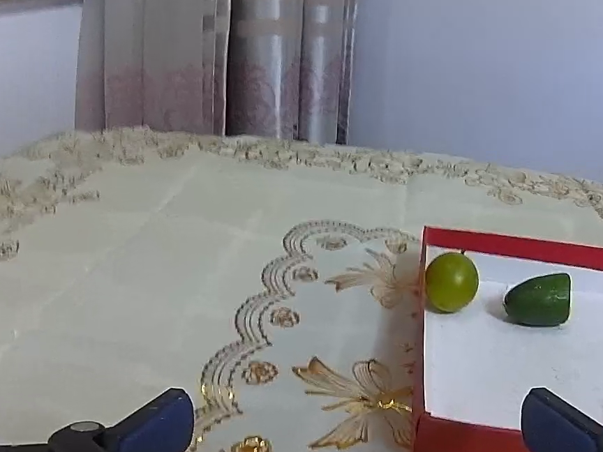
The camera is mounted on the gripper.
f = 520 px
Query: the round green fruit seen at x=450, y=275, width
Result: About 3.3 centimetres, judging by the image.
